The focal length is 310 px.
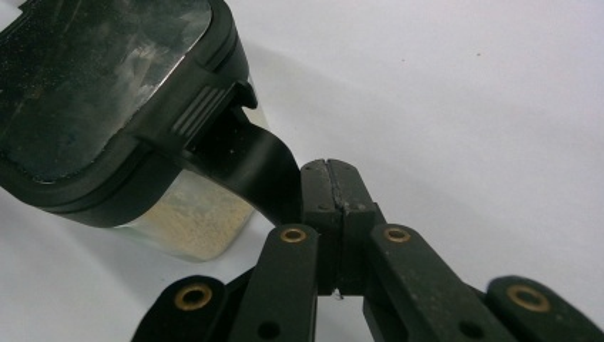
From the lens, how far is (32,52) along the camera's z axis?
100 millimetres

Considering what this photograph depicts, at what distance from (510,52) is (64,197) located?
0.215 meters

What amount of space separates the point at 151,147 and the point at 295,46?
0.144 meters

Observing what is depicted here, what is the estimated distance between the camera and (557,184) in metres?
0.138

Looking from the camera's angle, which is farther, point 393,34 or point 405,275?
point 393,34

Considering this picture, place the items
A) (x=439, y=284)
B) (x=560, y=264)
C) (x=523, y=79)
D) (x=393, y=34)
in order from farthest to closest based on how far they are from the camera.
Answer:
(x=393, y=34), (x=523, y=79), (x=560, y=264), (x=439, y=284)

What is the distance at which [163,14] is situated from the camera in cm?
9.4

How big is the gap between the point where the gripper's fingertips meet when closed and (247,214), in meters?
0.051

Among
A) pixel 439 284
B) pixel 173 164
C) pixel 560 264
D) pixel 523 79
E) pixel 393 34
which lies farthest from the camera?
pixel 393 34

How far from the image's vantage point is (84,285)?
0.149m

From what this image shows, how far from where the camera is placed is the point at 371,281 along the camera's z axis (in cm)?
7.3

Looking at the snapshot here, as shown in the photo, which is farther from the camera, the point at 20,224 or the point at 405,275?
the point at 20,224

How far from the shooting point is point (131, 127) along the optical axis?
81 mm

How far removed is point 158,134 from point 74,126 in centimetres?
2.6

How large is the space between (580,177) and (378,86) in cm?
10.3

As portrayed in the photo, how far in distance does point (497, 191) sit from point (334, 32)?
135 millimetres

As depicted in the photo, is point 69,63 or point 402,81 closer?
point 69,63

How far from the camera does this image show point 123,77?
0.088m

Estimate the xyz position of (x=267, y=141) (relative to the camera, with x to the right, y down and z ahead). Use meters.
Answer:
(-0.009, -0.007, 0.080)

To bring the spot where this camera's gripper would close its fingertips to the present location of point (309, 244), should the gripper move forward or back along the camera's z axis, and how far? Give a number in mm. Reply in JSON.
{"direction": "back", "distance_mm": 46}

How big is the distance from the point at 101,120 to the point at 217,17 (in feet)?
0.141

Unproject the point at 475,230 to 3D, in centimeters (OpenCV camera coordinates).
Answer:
(7.5, 2.6, 13.4)

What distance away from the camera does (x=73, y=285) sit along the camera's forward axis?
150 mm

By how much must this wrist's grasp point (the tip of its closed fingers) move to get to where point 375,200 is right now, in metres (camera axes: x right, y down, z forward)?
(0.026, 0.007, 0.034)

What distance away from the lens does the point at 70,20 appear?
0.103 meters

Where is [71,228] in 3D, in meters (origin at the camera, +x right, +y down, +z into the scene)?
(-0.122, 0.031, 0.164)

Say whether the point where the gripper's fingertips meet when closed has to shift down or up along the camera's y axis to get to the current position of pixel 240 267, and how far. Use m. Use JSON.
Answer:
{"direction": "down", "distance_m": 0.038}
